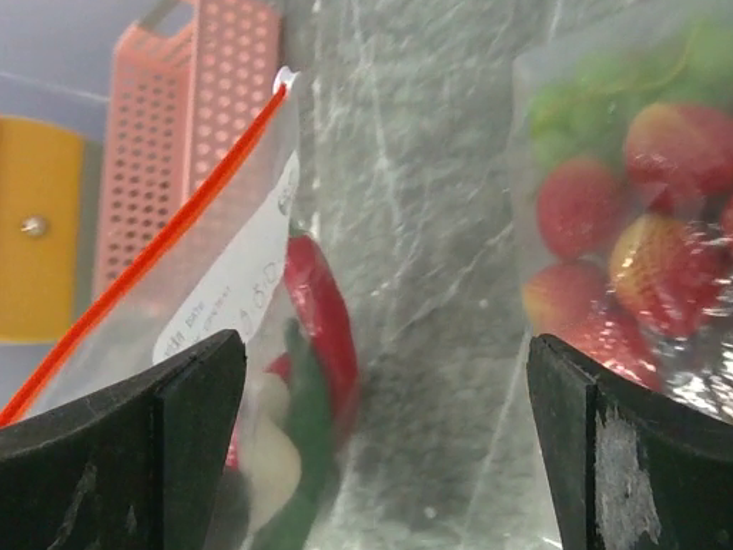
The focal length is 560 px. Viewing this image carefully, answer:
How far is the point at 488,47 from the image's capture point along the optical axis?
1.089 feet

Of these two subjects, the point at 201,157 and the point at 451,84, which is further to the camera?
the point at 201,157

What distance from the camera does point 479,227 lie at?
325 mm

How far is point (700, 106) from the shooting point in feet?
0.55

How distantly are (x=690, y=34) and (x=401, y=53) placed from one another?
0.780 ft

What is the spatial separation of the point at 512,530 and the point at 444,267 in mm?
153

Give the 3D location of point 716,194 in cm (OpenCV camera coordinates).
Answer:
(10.4, -2.4, 15.8)

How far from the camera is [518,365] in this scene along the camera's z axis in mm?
297

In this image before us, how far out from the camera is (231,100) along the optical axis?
1.552 feet

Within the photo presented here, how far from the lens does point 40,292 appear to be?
58.0 centimetres

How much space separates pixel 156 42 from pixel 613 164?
0.54 metres

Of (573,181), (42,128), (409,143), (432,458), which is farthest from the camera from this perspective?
(42,128)

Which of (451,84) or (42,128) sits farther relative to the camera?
(42,128)

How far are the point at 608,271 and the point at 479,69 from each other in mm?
192

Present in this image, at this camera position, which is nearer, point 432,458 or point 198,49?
point 432,458

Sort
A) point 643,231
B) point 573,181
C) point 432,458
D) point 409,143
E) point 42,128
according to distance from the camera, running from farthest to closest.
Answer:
point 42,128 → point 409,143 → point 432,458 → point 573,181 → point 643,231

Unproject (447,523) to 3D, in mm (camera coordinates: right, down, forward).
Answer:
(47, 146, 325)

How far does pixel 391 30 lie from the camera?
40.1 cm

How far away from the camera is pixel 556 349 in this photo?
0.418ft

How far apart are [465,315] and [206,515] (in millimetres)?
228

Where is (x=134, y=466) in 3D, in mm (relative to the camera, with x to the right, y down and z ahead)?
(-37, 31, 92)

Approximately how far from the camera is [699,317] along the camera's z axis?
0.16 m

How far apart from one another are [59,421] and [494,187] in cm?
27.4
